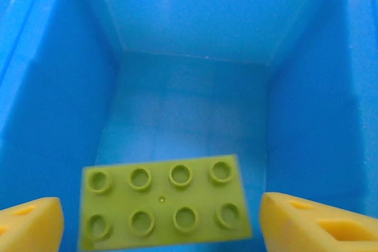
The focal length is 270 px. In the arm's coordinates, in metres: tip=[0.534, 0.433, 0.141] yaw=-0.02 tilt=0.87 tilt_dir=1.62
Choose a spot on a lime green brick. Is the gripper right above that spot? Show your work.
Lime green brick: at (161, 202)
Going straight down, the gripper lands at: (162, 208)
Gap right in the image ≈ 0.000 m
Gap up in the image ≈ 0.002 m
Image right, in the arm's axes = (cos(yaw), sin(yaw)) = (cos(-0.02), sin(-0.02)) = (1.000, -0.020)
Image up, in the arm's axes = (-sin(yaw), cos(yaw)) = (0.020, 1.000)
Move = gap right × image right + gap up × image up = 0.000 × (1.000, -0.020) + 0.002 × (0.020, 1.000) = (0.000, 0.002) m
New position = tip + move = (0.534, 0.433) + (0.000, 0.002) = (0.534, 0.435) m
Distance to move = √(0.000² + 0.002²) = 0.002 m
Lined up (within 0.02 m)? 0.002 < 0.02, so yes
